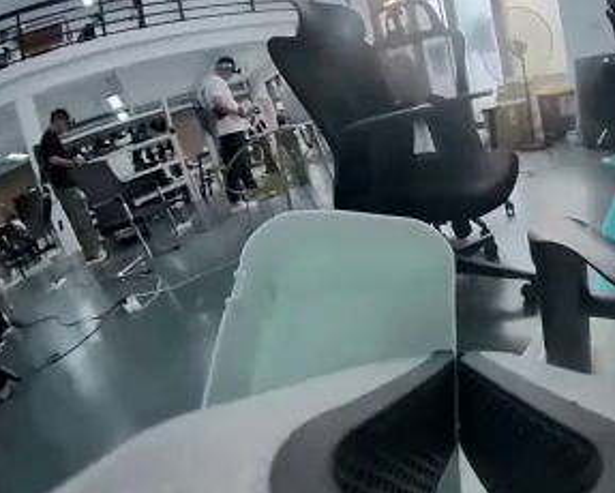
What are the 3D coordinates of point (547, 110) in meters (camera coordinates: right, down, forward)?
(2.546, -1.508, 2.679)

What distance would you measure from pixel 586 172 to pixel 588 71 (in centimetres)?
105.4

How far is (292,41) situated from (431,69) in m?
0.598

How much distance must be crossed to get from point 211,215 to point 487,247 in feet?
11.297

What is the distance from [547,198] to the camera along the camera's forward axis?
1.628 meters

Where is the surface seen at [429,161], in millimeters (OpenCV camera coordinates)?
(444, -319, 1136)

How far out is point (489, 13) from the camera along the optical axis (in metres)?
3.023

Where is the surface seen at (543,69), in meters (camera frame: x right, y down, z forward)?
(2.574, -2.070, 2.691)

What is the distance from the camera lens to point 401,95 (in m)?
1.235

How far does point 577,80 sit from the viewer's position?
196.2 cm

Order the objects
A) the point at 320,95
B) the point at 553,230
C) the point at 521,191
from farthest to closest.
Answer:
the point at 521,191 → the point at 320,95 → the point at 553,230

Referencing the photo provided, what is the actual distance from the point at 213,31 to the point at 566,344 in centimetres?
586.6

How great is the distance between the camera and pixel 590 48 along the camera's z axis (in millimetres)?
1956

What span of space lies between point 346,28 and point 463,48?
19.35 inches

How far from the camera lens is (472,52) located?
3.459 metres

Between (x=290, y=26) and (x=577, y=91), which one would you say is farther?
(x=290, y=26)

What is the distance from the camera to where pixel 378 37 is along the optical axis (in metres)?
1.178

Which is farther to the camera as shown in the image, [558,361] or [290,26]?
[290,26]

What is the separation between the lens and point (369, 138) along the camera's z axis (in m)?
0.773

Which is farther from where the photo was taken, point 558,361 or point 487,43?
point 487,43

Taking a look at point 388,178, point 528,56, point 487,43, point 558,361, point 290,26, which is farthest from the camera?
point 290,26

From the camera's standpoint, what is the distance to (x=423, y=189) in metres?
0.841

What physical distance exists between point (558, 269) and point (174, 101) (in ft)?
21.056
